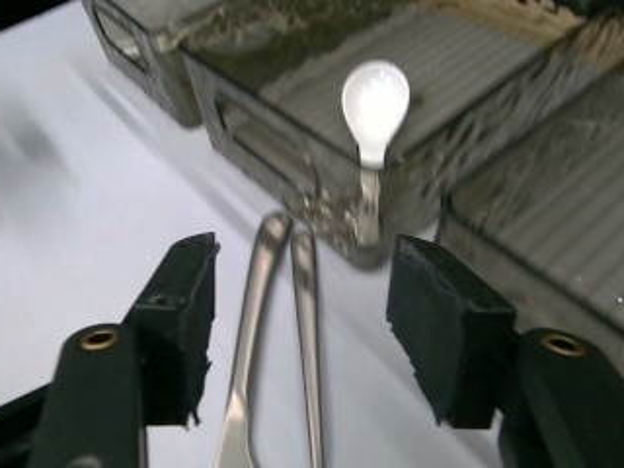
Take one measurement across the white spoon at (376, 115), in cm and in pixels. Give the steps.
Real size ≈ 3.8 cm
Edge pixels: (344, 115), (404, 115)
Size in pixels = 404 - 344 = 60 px
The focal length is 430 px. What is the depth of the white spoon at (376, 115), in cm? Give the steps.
Distance from the camera = focal length · real size / size in pixels = 430 · 3.8 / 60 = 27.2 cm
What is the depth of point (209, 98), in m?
0.24
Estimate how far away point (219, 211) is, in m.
0.26
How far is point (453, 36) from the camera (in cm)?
33.1
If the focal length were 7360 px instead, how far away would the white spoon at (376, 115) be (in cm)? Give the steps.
Distance from the camera = focal length · real size / size in pixels = 7360 · 3.8 / 60 = 466.1 cm
